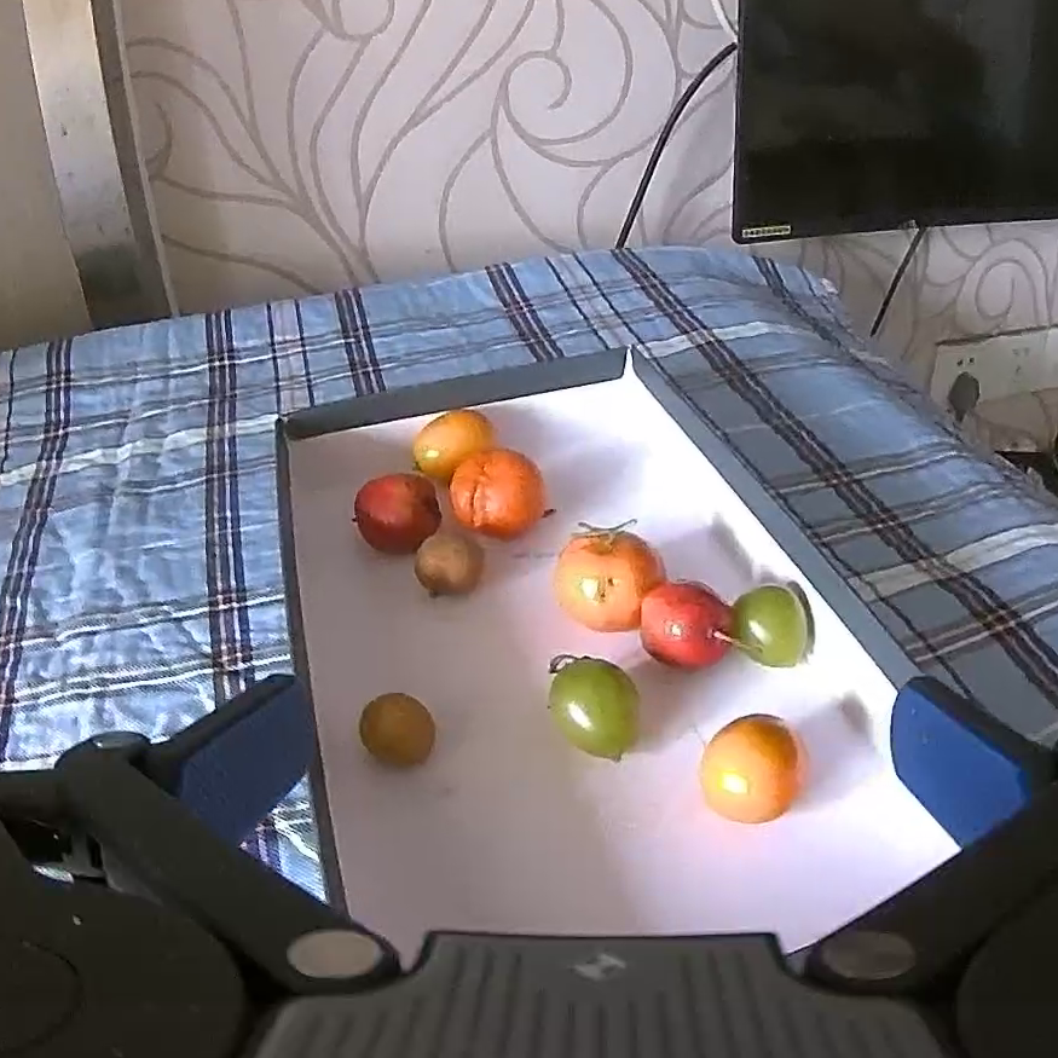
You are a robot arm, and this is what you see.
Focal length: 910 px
Prompt: Viewing this photo upside down, on which side of the green fruit near 595,700 does the brown fruit near 394,728 appear: left or right?
Response: right

Prompt: Suppose the frame gets spun around a half turn. Would the green fruit near 595,700 then be to the right or left of the brown fruit near 394,728?
Response: left

